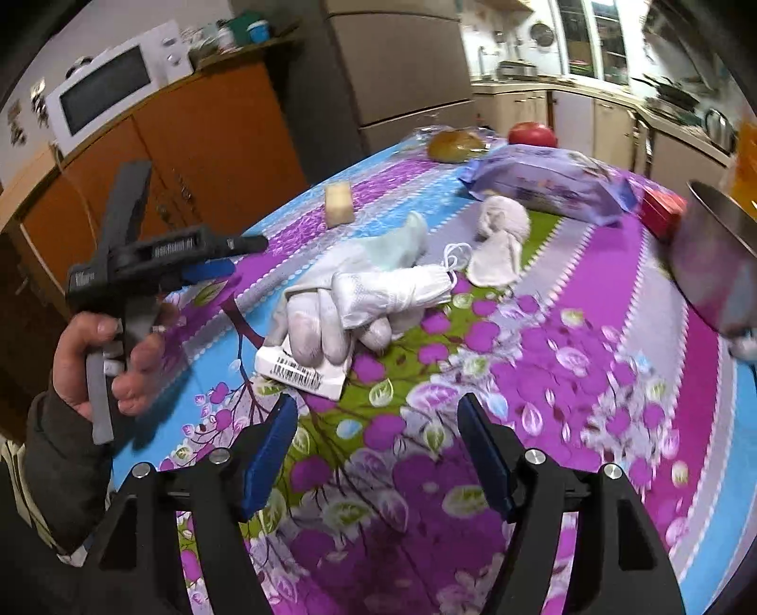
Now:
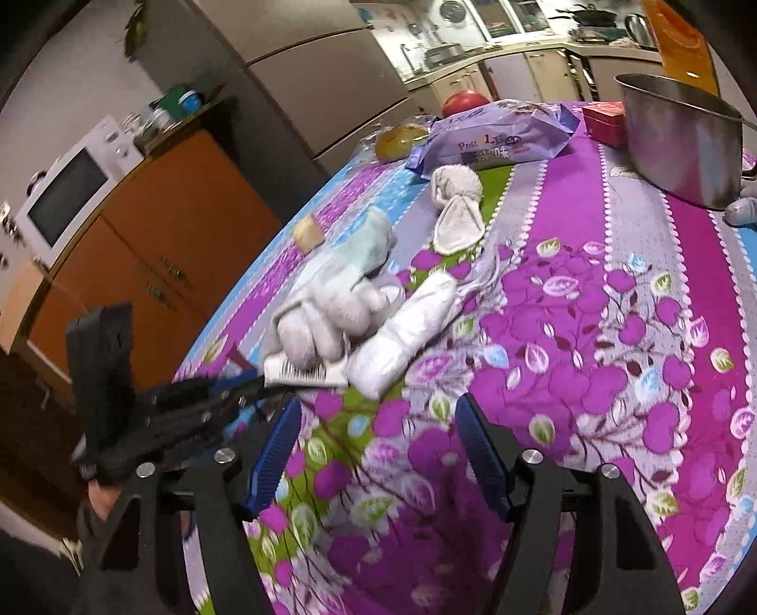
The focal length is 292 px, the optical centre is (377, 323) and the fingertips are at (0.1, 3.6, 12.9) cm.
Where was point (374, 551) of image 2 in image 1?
[339, 552]
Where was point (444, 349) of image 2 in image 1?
[451, 382]
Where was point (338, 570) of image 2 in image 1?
[298, 561]
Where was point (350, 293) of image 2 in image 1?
[371, 297]
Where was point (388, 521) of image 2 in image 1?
[358, 528]
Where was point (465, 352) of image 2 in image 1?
[471, 391]
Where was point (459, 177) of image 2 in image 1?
[513, 214]
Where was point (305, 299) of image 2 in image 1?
[323, 287]
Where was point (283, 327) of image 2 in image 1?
[294, 309]
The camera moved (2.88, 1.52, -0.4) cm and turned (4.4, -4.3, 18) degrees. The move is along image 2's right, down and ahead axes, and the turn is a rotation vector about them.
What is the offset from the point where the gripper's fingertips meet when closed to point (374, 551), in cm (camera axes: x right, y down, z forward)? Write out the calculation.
Same point in image 1: (339, 552)
Lens distortion: too large to triangulate
Depth ~ 11.1 cm
Right of the camera ~ -0.1 cm
Down from the camera ~ 11.2 cm
Offset = (right, down, depth) - fingertips = (-0.1, 11.2, 11.1) - (0.1, 3.6, 12.9) = (-0.2, 7.6, -1.8) cm
Between the fingers? no
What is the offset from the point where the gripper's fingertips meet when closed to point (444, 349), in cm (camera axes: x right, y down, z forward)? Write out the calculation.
Same point in image 1: (451, 382)
Lens distortion: small
Without the rotation = (451, 382) rotated by (-4.4, 4.3, -18) degrees = (495, 377)
Parallax in x = 495 - 444 = 51 px
Pixels from centre = 495 - 377 = 118 px
Depth = (focal length * move right - pixels from centre * move ahead) / parallax = (292 * 2.88 - 118 * (-0.4)) / 51 = (840.96 - (-47.2)) / 51 = 888.16 / 51 = 17.4 cm
Right of the camera = (x - centre x) * depth / focal length = (444 - 377) * 17.4 / 292 = 4.0 cm
Down from the camera = (y - centre y) * depth / focal length = (349 - 323) * 17.4 / 292 = 1.5 cm
Offset = (right, down, depth) - fingertips = (4.0, 1.5, 17.4) - (0.1, 3.6, 12.9) = (3.9, -2.1, 4.5) cm
Between the fingers? no
